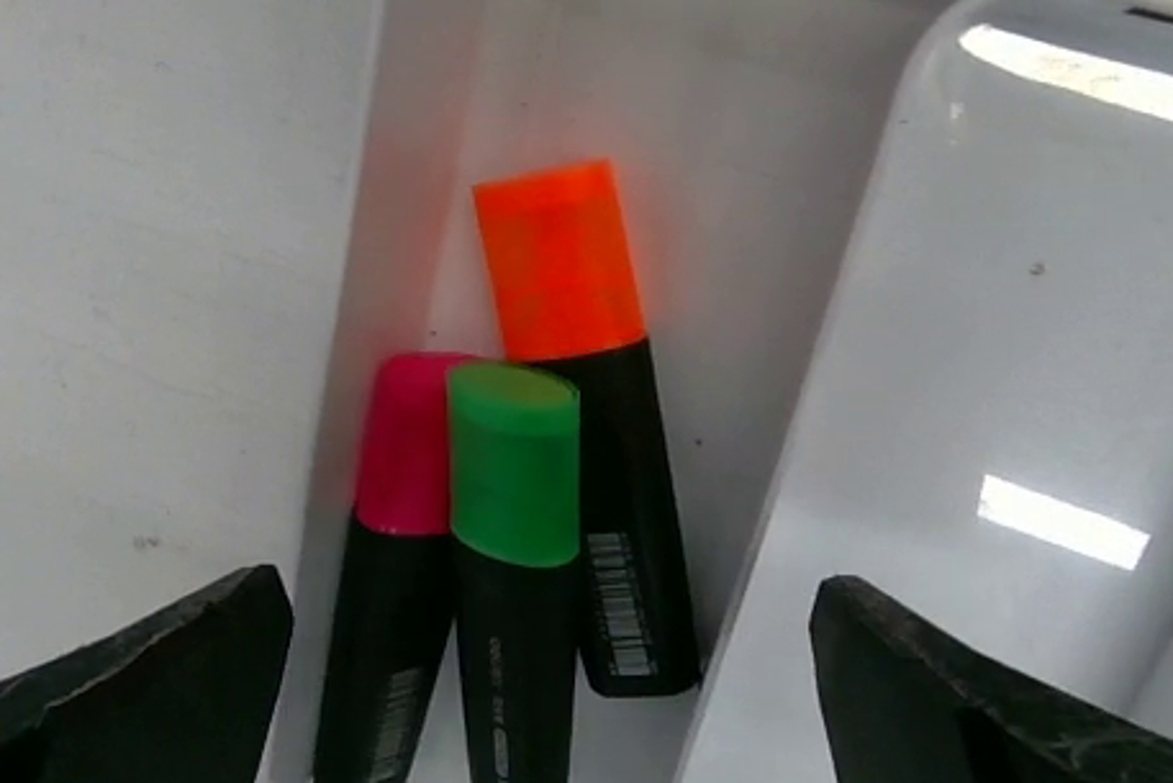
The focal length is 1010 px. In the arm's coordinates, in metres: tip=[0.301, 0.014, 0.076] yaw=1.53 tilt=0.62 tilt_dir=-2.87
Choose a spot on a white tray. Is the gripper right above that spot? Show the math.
White tray: pixel (832, 370)
Spot straight below the gripper: (602, 508)
Error right in the image ≈ 0.040 m
Error up in the image ≈ 0.026 m
Image right, in the arm's axes = (cos(yaw), sin(yaw)) = (cos(1.53), sin(1.53)) = (0.041, 0.999)
Image up, in the arm's axes = (-sin(yaw), cos(yaw)) = (-0.999, 0.041)
Move = error right × image right + error up × image up = 0.040 × (0.041, 0.999) + 0.026 × (-0.999, 0.041) = (-0.024, 0.041) m
Goal = tip + move = (0.301, 0.014) + (-0.024, 0.041) = (0.277, 0.055) m
Distance to move = √((-0.024)² + 0.041²) = 0.048 m
Lined up (within 0.02 m)? 0.048 ≥ 0.02, so no
